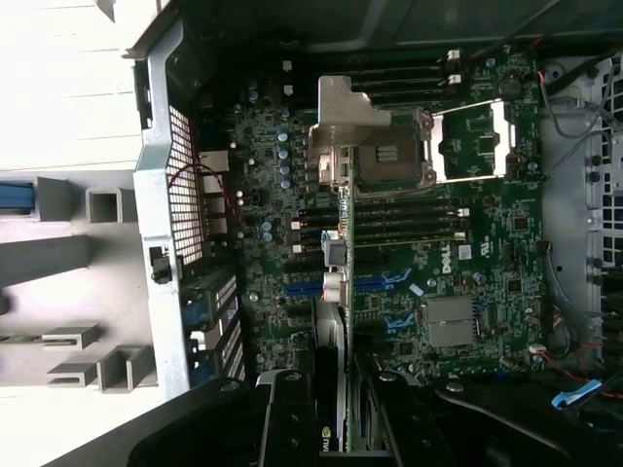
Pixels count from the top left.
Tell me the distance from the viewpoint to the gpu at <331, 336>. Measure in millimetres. It's about 148 mm away.
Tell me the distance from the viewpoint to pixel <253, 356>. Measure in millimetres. It's about 360 mm away.
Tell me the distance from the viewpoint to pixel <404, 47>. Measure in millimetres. It's about 334 mm away.
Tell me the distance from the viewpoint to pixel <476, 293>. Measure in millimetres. It's about 358 mm away.
